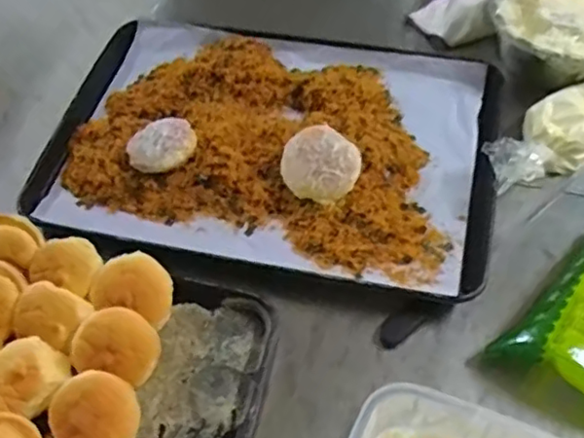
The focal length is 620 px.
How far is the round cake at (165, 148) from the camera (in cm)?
82.4
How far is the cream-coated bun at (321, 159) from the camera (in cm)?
78.4
